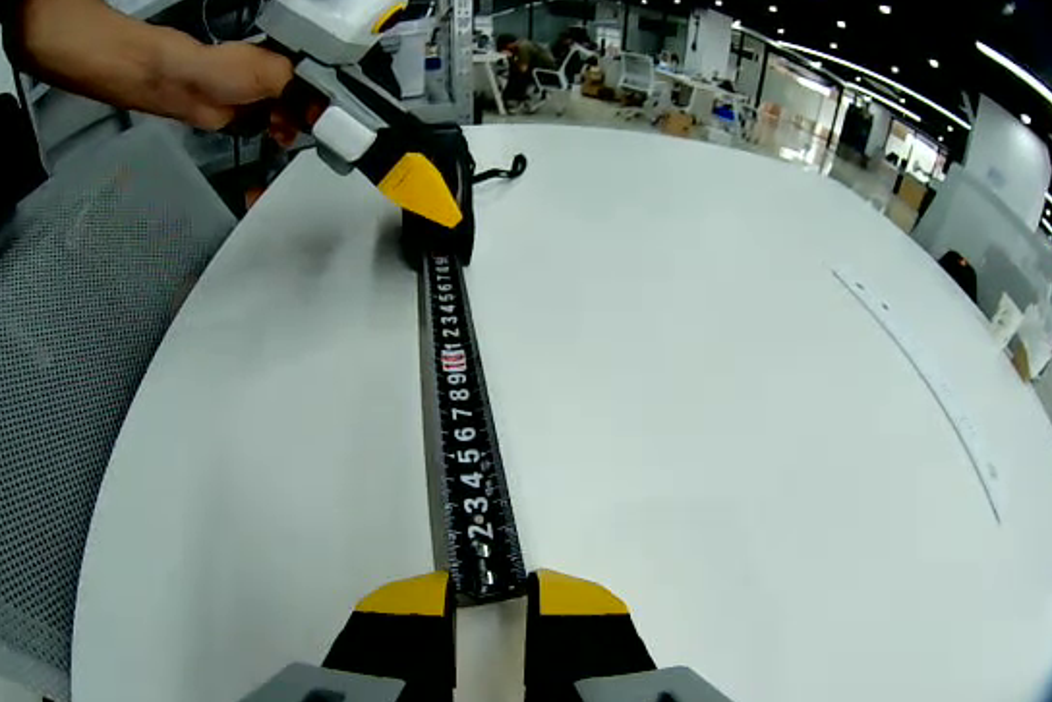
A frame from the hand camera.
1. Before I pick it up, is the tape measure at pixel (472, 511) wider than 5 centimeters?
no
